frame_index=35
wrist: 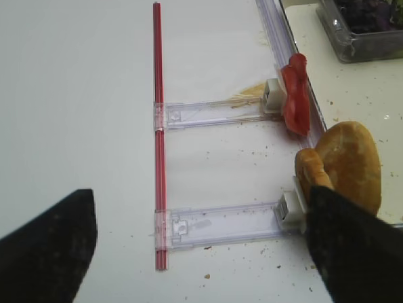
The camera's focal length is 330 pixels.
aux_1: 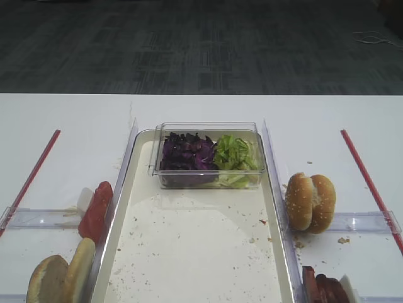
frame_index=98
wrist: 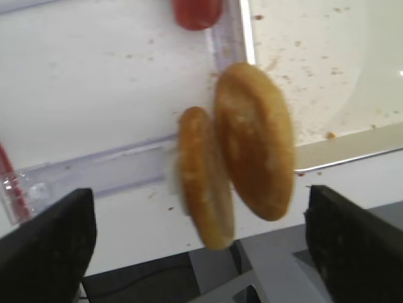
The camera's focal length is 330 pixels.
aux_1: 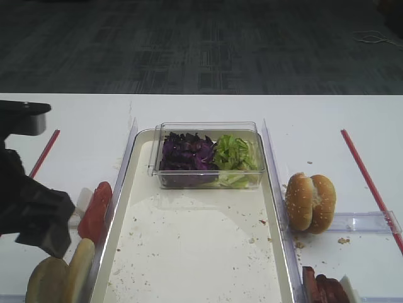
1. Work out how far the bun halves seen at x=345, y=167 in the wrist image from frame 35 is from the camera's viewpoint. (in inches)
11.2
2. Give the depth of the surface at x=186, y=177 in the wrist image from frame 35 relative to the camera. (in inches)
14.4
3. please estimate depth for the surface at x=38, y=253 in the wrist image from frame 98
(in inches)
3.3
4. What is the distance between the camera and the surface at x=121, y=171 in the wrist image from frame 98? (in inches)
9.9
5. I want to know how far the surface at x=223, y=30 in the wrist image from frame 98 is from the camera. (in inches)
8.7
